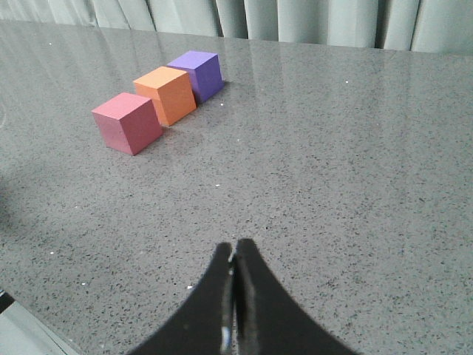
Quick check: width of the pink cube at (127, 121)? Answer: 0.082 meters
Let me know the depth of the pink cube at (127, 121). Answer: 0.476 meters
